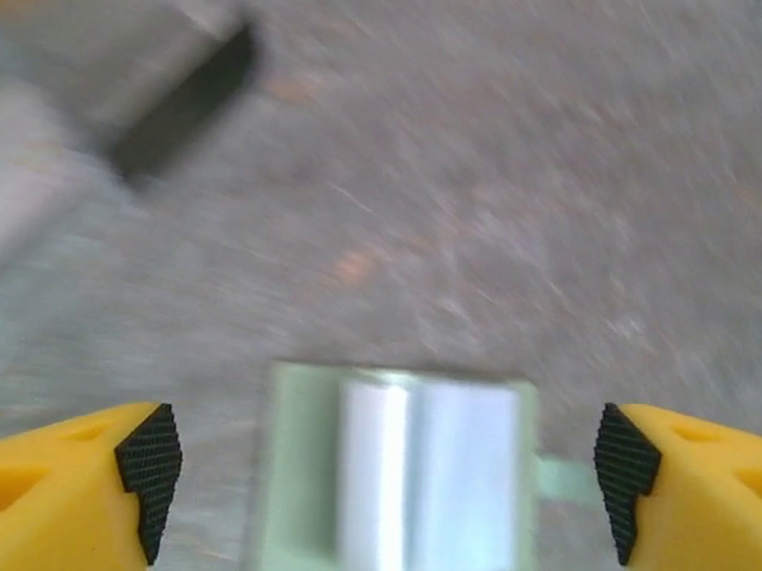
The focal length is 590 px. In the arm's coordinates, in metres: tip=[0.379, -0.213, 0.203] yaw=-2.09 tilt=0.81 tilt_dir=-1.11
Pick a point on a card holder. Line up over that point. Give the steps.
Card holder: at (394, 467)
Spot straight below the gripper: (169, 370)
Offset right in the image ≈ 0.109 m
Offset up in the image ≈ -0.052 m
Image right, in the arm's axes = (cos(yaw), sin(yaw)) = (cos(-2.09), sin(-2.09)) = (-0.496, -0.868)
Image up, in the arm's axes = (-sin(yaw), cos(yaw)) = (0.868, -0.496)
Move = offset right * image right + offset up * image up = 0.109 * (-0.496, -0.868) + (-0.052) * (0.868, -0.496) = (-0.099, -0.069) m
New position = tip + move = (0.379, -0.213) + (-0.099, -0.069) = (0.280, -0.282) m
Length of the move = sqrt((-0.099)^2 + (-0.069)^2) = 0.121 m
Lined up already (within 0.02 m)? 0.121 >= 0.02, so no
